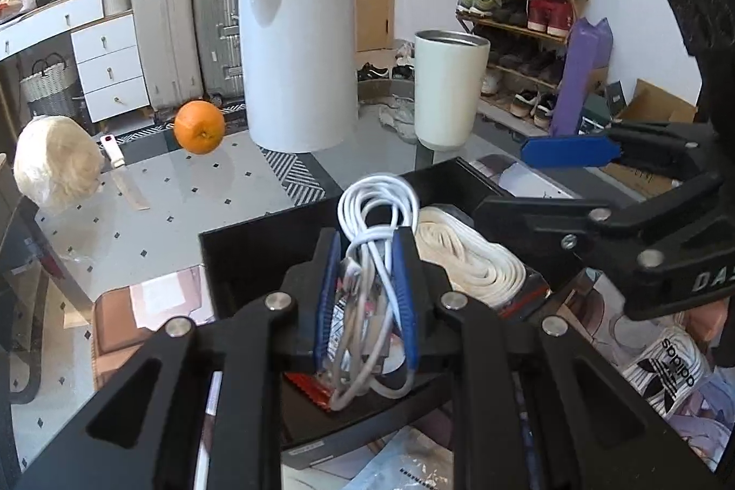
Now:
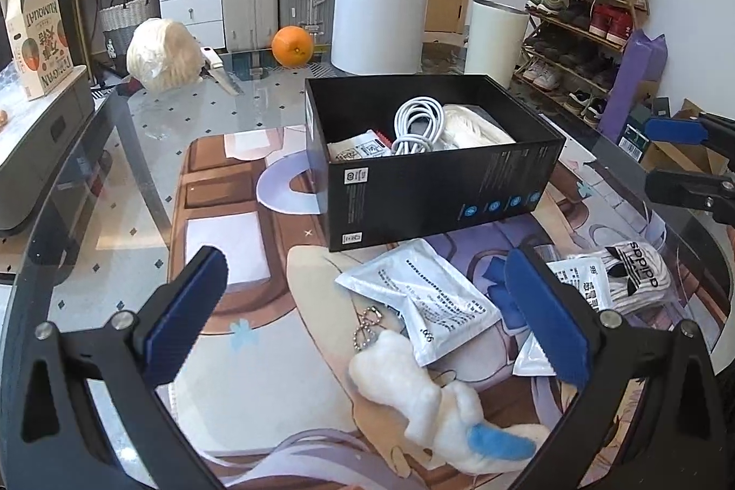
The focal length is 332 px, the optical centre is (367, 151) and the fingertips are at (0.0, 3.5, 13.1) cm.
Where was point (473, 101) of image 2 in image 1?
[445, 197]
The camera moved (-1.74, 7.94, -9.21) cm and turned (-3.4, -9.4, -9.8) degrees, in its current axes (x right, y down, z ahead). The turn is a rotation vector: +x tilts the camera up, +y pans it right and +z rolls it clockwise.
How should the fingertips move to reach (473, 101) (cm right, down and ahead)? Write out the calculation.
Match in image 1: (445, 197)
Lens distortion: small
Without the rotation = (445, 197) rotated by (3.4, 9.4, 9.8) degrees = (496, 197)
Shift in y = 197 - 101 = 96 px
Pixels from centre = 197 - 151 = 46 px
Depth = (focal length * move down - pixels from centre * move ahead) / shift = (332 * 7.94 - 46 * (-9.21)) / 96 = (2636.08 - (-423.66)) / 96 = 3059.74 / 96 = 31.9 cm
Right of the camera ~ 10.7 cm
Down from the camera ~ -5.0 cm
Offset = (right, down, depth) - fingertips = (10.7, -5.0, 31.9) - (0.0, 3.5, 13.1) = (10.7, -8.5, 18.8) cm
Between the fingers? no
